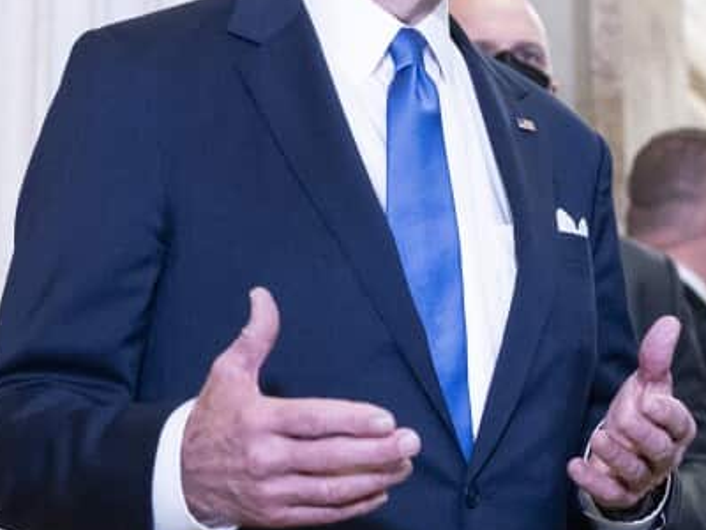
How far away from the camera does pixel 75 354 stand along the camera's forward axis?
7.56ft

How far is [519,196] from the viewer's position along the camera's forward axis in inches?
101

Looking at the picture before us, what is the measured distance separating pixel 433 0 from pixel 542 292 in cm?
46

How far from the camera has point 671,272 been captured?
12.2ft

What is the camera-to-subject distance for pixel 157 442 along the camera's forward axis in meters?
2.13

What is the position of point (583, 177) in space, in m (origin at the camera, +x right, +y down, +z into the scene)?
(0.30, -0.11, 2.75)

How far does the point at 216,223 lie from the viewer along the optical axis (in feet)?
7.89

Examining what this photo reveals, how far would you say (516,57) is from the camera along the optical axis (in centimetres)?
399

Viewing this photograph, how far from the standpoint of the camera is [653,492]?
2517mm

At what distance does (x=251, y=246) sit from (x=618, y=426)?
46 centimetres

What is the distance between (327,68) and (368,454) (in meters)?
0.73

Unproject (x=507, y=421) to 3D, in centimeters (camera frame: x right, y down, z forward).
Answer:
(17, 18, 241)

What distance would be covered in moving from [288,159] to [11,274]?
0.34 m

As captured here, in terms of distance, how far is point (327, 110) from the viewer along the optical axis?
2500 mm

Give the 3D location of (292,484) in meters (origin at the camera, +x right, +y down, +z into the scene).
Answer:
(-0.06, 0.20, 1.98)

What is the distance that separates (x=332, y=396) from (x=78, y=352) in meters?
0.29

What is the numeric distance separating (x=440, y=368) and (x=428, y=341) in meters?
0.05

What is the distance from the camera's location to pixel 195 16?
8.55 ft
